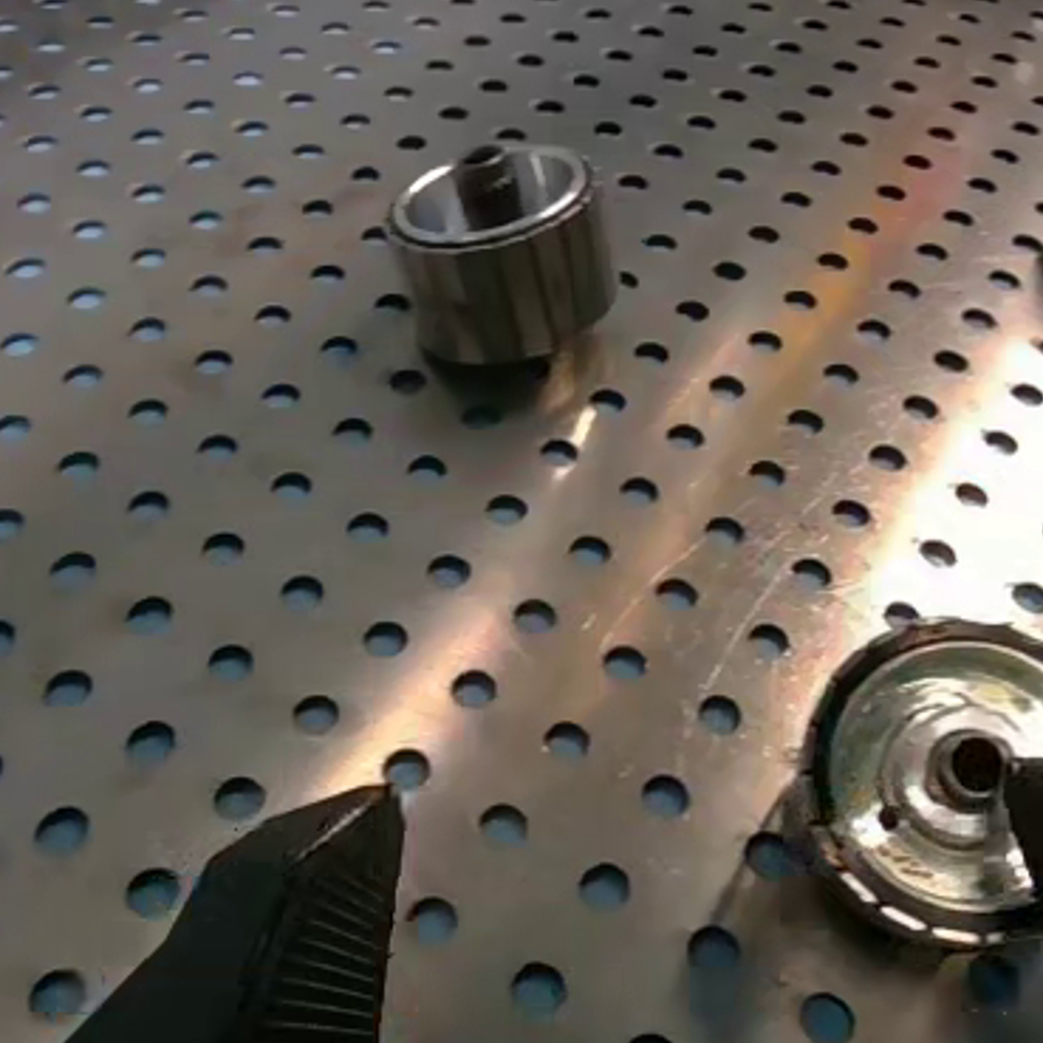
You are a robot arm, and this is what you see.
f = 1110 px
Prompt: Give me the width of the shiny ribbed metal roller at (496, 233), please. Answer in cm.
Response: approx. 3.3 cm

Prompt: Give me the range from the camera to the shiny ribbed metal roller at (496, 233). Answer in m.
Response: approx. 0.171 m

